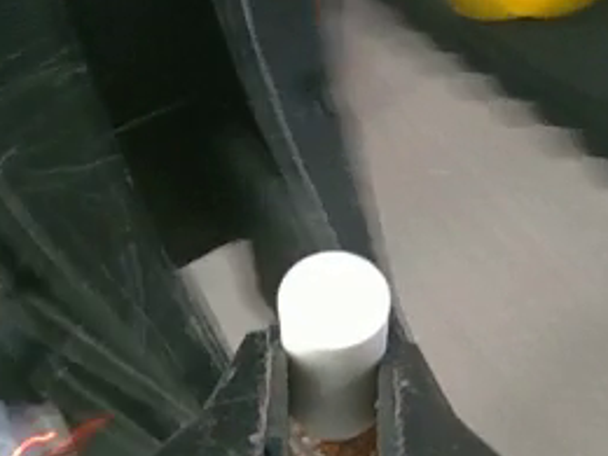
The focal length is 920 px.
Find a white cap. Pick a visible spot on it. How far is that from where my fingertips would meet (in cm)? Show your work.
Where the fingertips would meet: at (344, 360), depth: about 14.9 cm
White cap: at (335, 302), depth: about 12.8 cm
Ahead = object depth - fingertip depth = 12.8 - 14.9 = -2.1 cm
Right of the fingertips: about -0.1 cm
Down from the fingertips: about -1.1 cm
Distance = sqrt(ahead^2 + right^2 + down^2) = sqrt((-2.1)^2 + (-0.1)^2 + (-1.1)^2) = 2.4 cm
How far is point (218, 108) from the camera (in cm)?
17.0
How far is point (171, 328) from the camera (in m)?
0.158
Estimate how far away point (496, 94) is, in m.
0.582
